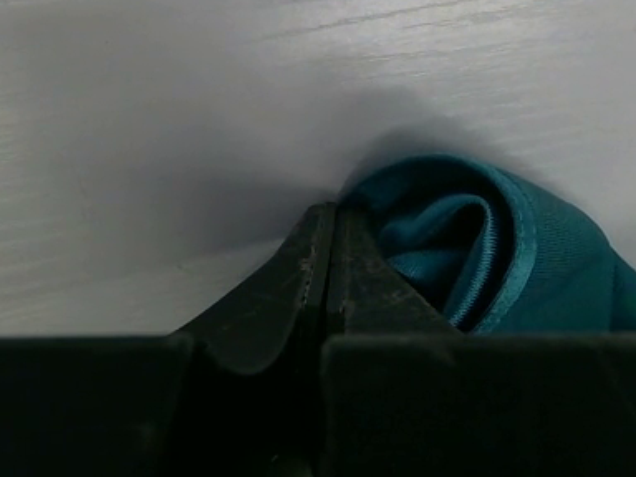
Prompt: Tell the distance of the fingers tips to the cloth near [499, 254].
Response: The cloth near [499, 254] sits 0.038 m from the gripper's fingertips.

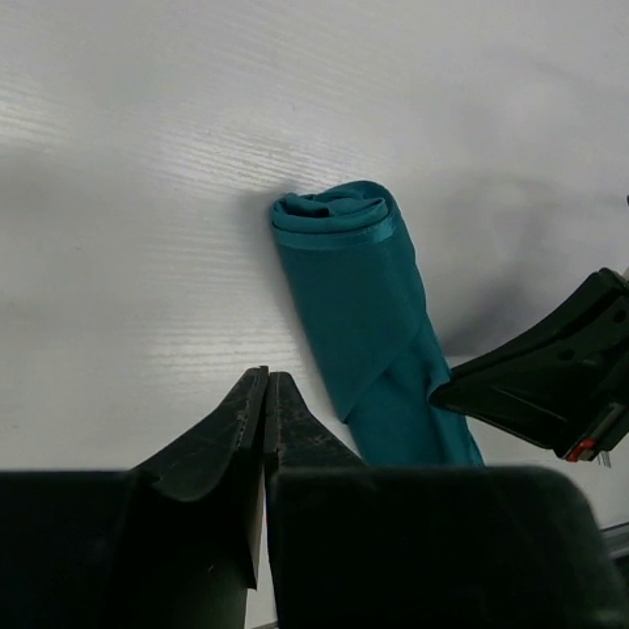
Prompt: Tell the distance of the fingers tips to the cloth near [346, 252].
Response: The cloth near [346, 252] sits 0.133 m from the gripper's fingertips.

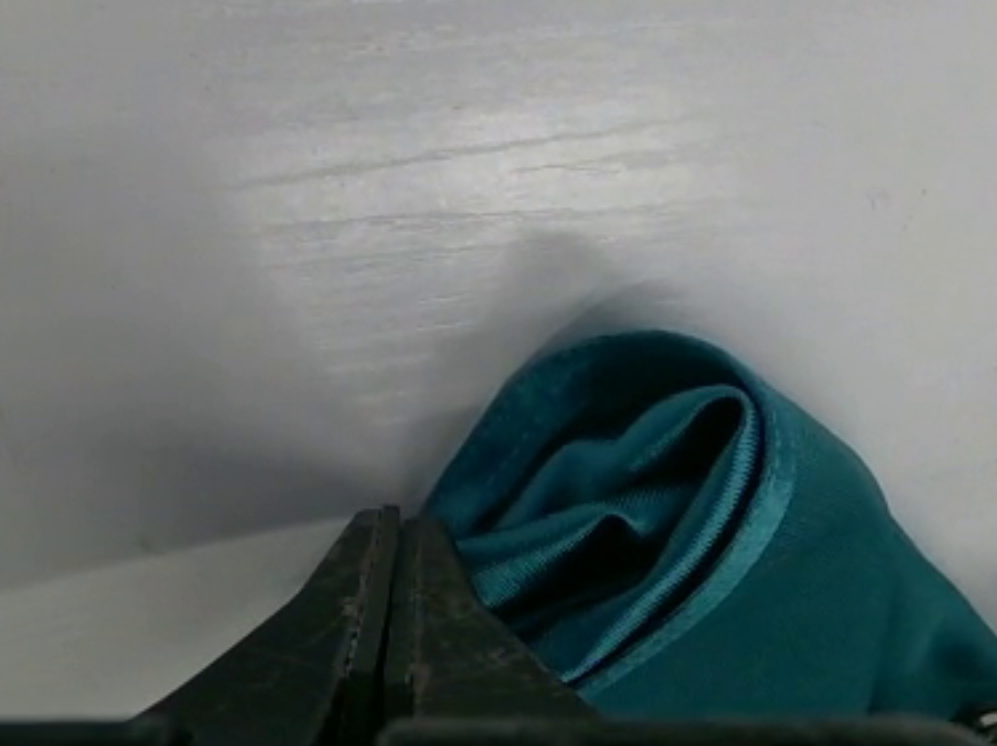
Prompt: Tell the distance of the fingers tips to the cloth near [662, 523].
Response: The cloth near [662, 523] sits 0.037 m from the gripper's fingertips.

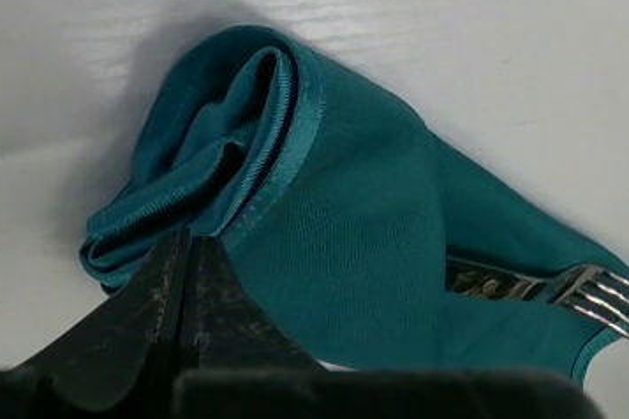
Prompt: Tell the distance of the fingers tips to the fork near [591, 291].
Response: The fork near [591, 291] sits 0.209 m from the gripper's fingertips.

